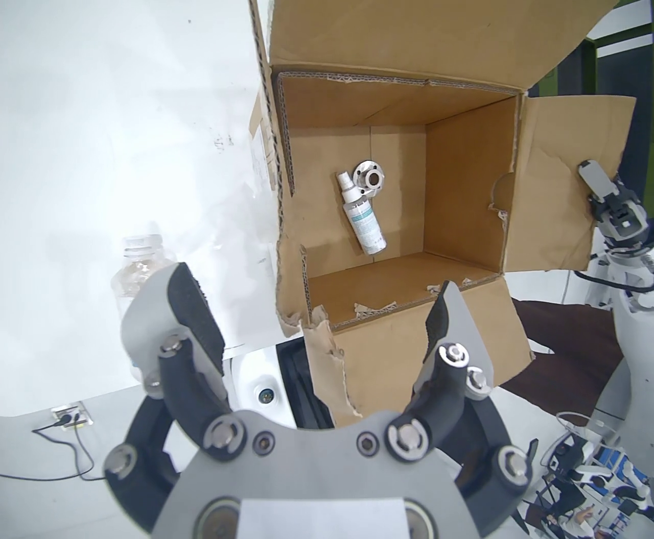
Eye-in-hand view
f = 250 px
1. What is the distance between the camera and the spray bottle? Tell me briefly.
Estimated at 0.350 meters.
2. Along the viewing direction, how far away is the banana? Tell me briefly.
I can't find the banana in this picture.
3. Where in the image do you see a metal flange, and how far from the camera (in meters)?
column 370, row 177, 0.354 meters
